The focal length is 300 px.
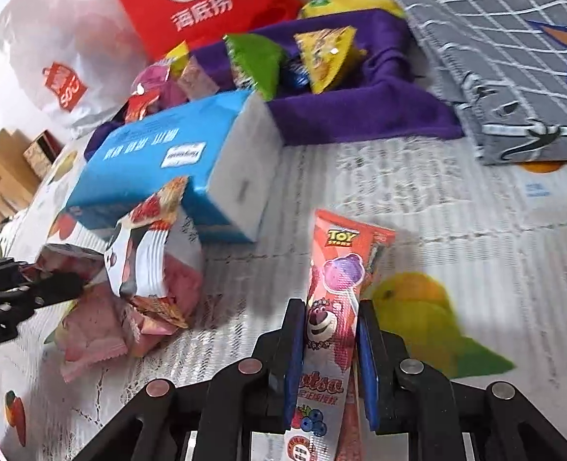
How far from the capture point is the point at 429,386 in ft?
0.204

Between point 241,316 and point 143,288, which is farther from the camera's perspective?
point 241,316

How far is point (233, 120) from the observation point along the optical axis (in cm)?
15.8

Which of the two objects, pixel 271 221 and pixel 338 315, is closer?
pixel 338 315

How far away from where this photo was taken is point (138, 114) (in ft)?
0.896

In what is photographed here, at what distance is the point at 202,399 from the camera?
68 millimetres

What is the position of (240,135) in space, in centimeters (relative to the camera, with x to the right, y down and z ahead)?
(-2.5, -5.2, 16.1)

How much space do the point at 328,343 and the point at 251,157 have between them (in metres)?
0.116

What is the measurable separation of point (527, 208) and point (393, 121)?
0.102 metres

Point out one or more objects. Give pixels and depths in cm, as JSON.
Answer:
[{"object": "Toy Story stick packet", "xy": [332, 305], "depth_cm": 10.3}]

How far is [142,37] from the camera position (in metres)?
0.356

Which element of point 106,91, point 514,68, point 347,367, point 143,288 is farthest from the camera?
point 106,91

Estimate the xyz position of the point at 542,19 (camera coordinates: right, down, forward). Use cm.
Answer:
(27.5, -24.4, 17.9)

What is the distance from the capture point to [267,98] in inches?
9.26

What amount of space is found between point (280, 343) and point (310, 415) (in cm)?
2.9

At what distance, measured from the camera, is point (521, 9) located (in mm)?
194

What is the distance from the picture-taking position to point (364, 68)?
7.73 inches

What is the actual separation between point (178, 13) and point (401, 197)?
0.390 meters
